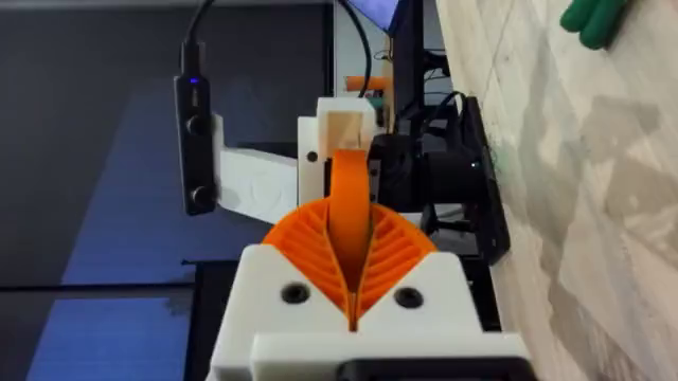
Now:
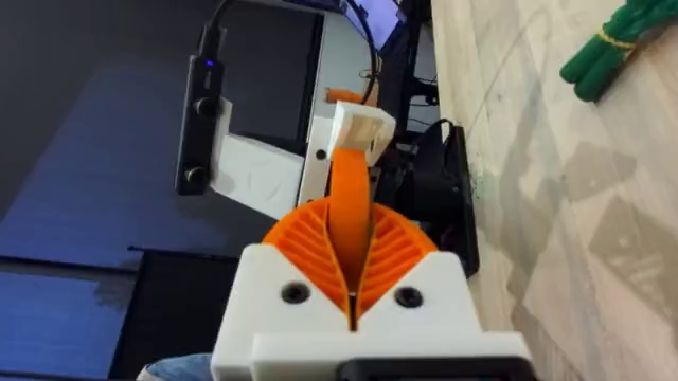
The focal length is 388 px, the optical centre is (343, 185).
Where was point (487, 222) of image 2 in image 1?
[512, 196]
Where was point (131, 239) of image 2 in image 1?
[184, 253]
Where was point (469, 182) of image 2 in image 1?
[489, 155]
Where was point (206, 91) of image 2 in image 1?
[195, 109]
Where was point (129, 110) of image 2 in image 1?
[162, 131]
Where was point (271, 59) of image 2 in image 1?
[287, 57]
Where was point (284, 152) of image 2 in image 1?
[281, 159]
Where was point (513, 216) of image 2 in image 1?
[536, 186]
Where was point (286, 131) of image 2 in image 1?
hidden
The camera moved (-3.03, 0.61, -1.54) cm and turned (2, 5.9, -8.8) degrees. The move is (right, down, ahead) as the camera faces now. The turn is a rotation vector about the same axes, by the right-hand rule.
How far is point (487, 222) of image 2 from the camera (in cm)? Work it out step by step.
Match in image 1: (512, 196)
Lens distortion: small
With the camera's turn undone = (512, 196) rotated by (-2, -5.9, 8.8) degrees = (462, 231)
Disparity in x = 462 - 487 = -25 px
Pixels from centre = 462 - 343 = 119 px
Depth = (focal length * move right - pixels from centre * move ahead) / disparity = (388 * (-3.03) - 119 * (-1.54)) / (-25) = (-1175.64 - (-183.26)) / (-25) = -992.38 / (-25) = 39.7 cm
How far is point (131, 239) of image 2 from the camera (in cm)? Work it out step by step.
Match in image 1: (184, 253)
Lens distortion: small
With the camera's turn undone = (184, 253) rotated by (-2, -5.9, 8.8) degrees = (124, 241)
Disparity in x = 124 - 131 = -7 px, too small to triangulate
Estimated depth ~ 212.4 cm
